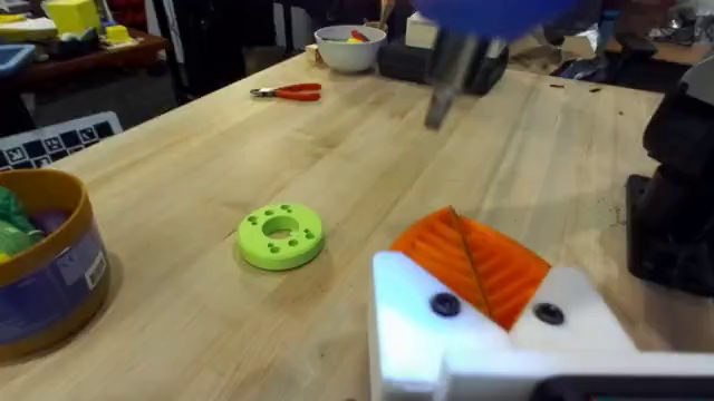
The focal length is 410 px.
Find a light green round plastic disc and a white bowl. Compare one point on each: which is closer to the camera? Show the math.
Light green round plastic disc: pixel (280, 235), depth ≈ 43.3 cm
White bowl: pixel (348, 50), depth ≈ 81.5 cm
Compare the depths: 43.3 < 81.5
Closer to the camera: light green round plastic disc
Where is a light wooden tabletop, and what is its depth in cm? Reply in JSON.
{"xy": [368, 145], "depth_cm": 61.2}
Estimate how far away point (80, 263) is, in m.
0.316
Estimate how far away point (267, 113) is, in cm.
70.6
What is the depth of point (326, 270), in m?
0.400
